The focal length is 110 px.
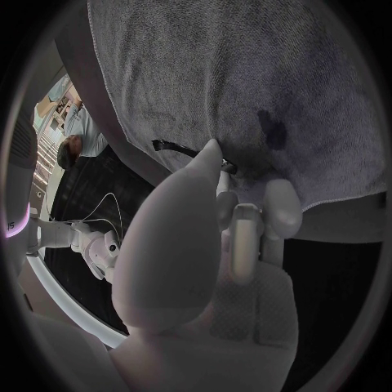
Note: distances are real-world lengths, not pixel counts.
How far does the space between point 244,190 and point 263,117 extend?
102 millimetres

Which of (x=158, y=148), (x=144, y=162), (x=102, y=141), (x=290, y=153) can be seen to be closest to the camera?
(x=290, y=153)

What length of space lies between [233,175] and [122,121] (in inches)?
8.34

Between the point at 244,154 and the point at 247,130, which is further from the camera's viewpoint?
the point at 244,154

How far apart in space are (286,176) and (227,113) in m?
0.07

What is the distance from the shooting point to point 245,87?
0.174 feet

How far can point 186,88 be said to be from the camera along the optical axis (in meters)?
0.07

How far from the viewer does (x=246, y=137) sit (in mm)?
84

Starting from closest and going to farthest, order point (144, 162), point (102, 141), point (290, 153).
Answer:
point (290, 153)
point (144, 162)
point (102, 141)

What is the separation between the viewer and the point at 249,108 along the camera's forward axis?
0.06 meters

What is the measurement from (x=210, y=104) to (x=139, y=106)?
99 mm

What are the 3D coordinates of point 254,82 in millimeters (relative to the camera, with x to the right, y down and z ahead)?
(35, -55, 48)

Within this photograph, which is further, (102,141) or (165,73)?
(102,141)

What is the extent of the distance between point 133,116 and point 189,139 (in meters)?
0.10

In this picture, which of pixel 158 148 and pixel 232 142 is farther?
pixel 158 148

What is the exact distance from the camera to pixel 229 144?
101mm

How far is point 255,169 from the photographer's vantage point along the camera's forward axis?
10.8 cm

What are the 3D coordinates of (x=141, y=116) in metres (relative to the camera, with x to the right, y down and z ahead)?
(-0.080, -0.091, 0.131)

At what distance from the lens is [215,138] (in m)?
0.11

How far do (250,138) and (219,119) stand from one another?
29mm

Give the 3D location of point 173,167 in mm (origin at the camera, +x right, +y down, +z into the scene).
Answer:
(-50, -47, 228)

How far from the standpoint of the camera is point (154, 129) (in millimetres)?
145

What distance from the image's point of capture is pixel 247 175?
0.12 meters
